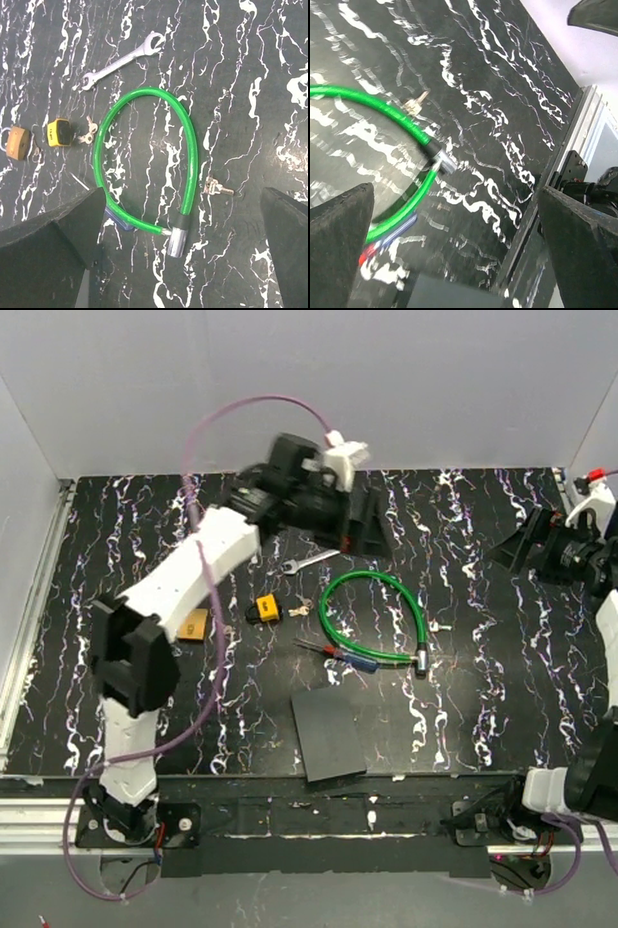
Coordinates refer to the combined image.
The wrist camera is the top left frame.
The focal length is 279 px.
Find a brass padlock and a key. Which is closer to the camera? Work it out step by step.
Brass padlock: pixel (17, 142), depth ≈ 57.8 cm
Key: pixel (91, 128), depth ≈ 49.1 cm
Depths: 49.1 < 57.8
Answer: key
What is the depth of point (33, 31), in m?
0.629
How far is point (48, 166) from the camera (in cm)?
54.6
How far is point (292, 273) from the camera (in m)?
0.105
